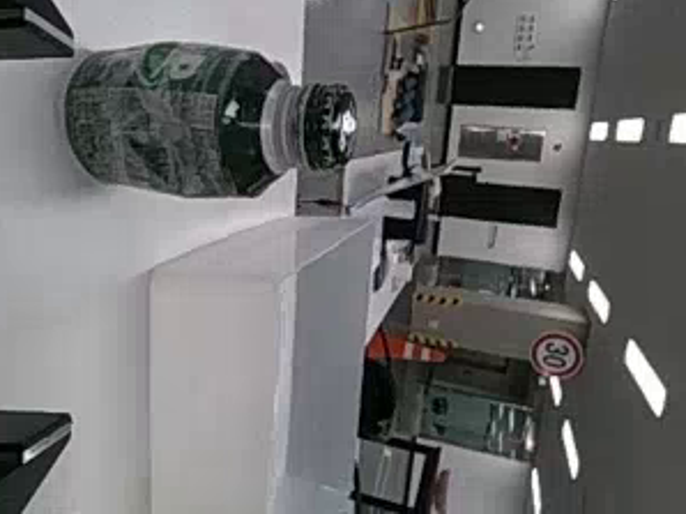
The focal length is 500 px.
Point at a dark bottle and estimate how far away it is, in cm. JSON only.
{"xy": [194, 123], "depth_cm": 20.8}
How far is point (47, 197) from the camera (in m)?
0.229
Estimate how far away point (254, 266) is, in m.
0.310
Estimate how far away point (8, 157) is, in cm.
20.7
